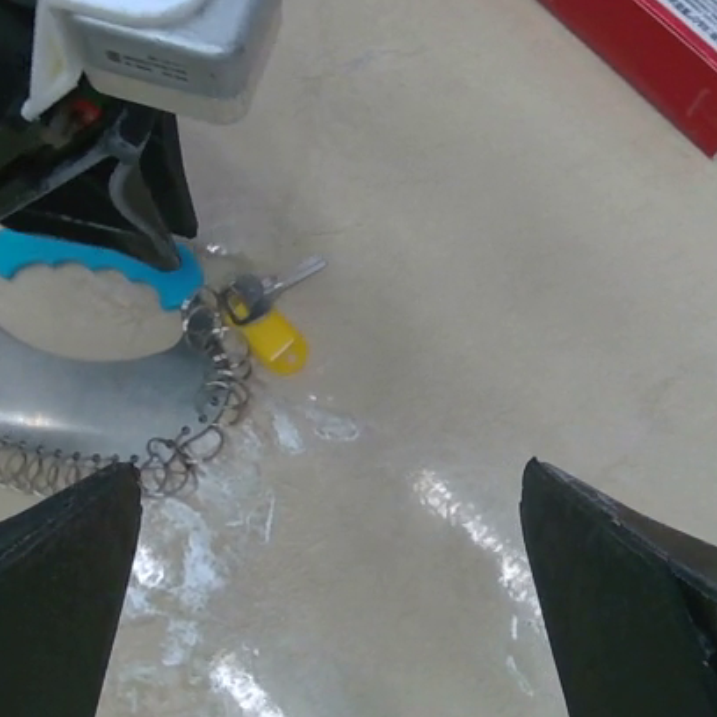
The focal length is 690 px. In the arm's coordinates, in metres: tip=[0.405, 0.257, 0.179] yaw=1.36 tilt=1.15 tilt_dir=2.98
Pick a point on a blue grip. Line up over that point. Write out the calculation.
Blue grip: pixel (13, 250)
Where the gripper would land: (372, 533)
Offset right in the picture ≈ -0.182 m
Offset up in the picture ≈ 0.143 m
Picture right, in the arm's axes = (cos(yaw), sin(yaw)) = (cos(1.36), sin(1.36)) = (0.209, 0.978)
Picture up, in the arm's axes = (-sin(yaw), cos(yaw)) = (-0.978, 0.209)
Move = offset right * picture right + offset up * picture up = -0.182 * (0.209, 0.978) + 0.143 * (-0.978, 0.209) = (-0.178, -0.148) m
Target = tip + move = (0.405, 0.257) + (-0.178, -0.148) = (0.227, 0.109) m
Distance to move = sqrt((-0.178)^2 + (-0.148)^2) = 0.231 m
Already lined up (within 0.02 m)? 0.231 >= 0.02, so no
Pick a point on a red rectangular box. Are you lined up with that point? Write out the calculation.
Red rectangular box: pixel (703, 36)
Where the gripper would land: (372, 533)
Offset right in the picture ≈ 0.148 m
Offset up in the picture ≈ 0.202 m
Picture right, in the arm's axes = (cos(yaw), sin(yaw)) = (cos(1.36), sin(1.36)) = (0.209, 0.978)
Picture up, in the arm's axes = (-sin(yaw), cos(yaw)) = (-0.978, 0.209)
Move = offset right * picture right + offset up * picture up = 0.148 * (0.209, 0.978) + 0.202 * (-0.978, 0.209) = (-0.167, 0.187) m
Target = tip + move = (0.405, 0.257) + (-0.167, 0.187) = (0.238, 0.444) m
Distance to move = sqrt((-0.167)^2 + 0.187^2) = 0.251 m
Lined up (within 0.02 m)? 0.251 >= 0.02, so no
